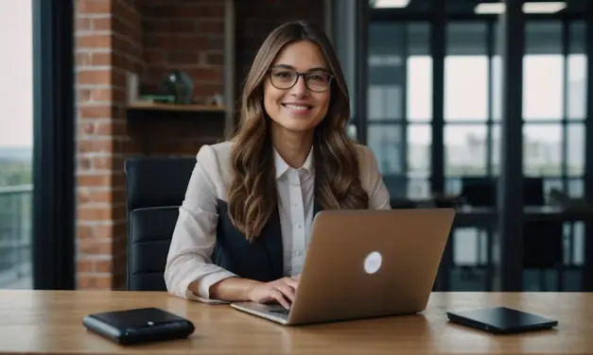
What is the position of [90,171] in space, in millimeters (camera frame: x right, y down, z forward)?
(-908, -27, 3395)

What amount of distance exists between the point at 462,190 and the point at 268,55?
6.79 feet

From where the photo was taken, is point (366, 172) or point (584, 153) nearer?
point (366, 172)

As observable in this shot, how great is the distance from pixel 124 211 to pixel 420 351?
257cm

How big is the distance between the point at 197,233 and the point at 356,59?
2089 millimetres

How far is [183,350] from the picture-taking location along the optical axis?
1.22m

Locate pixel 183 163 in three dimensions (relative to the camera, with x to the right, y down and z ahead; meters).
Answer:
(-0.30, -0.04, 2.08)

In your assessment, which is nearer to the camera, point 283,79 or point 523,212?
point 283,79

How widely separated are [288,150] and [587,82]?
222 centimetres

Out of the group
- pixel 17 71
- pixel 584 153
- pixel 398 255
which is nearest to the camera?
pixel 398 255

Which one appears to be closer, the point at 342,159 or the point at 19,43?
the point at 342,159

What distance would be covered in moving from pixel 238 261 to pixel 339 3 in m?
2.44

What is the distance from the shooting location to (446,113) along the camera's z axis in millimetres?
3799

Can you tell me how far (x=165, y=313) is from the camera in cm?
137

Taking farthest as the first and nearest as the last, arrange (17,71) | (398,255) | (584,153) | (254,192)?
(584,153) → (17,71) → (254,192) → (398,255)

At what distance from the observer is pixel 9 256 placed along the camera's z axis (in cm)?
337

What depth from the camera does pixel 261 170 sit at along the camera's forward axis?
1.96 m

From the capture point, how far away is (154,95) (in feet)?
12.0

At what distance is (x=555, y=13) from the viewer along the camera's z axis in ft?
12.1

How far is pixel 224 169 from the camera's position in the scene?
197 cm

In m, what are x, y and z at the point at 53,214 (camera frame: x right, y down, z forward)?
(-1.05, 0.16, 3.32)

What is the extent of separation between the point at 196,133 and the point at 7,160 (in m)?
1.05

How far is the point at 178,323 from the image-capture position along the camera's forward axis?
1.30 meters
